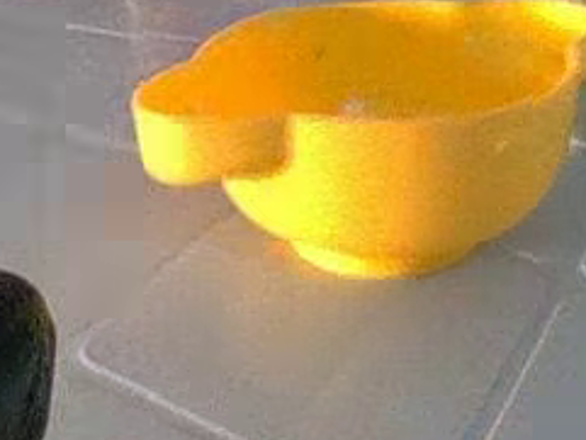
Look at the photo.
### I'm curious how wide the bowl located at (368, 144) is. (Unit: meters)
About 0.114 meters across.

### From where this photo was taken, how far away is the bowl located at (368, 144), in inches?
9.3 inches, roughly.

